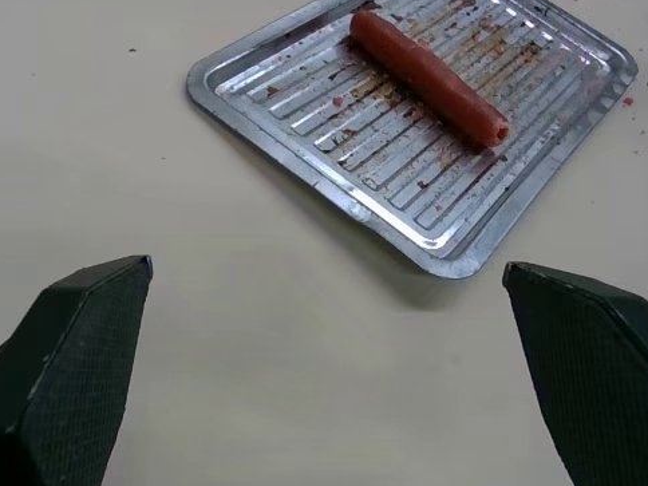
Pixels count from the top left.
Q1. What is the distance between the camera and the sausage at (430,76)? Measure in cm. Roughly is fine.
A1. 25cm or so.

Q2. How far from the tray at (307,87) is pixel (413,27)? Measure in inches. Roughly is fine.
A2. Straight line: 3in.

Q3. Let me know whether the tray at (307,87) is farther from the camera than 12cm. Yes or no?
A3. yes

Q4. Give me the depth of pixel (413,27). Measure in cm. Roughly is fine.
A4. The camera is 29cm from pixel (413,27).

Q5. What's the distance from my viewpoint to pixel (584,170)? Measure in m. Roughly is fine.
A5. Roughly 0.26m.

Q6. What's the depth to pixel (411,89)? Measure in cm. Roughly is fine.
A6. The depth is 26cm.

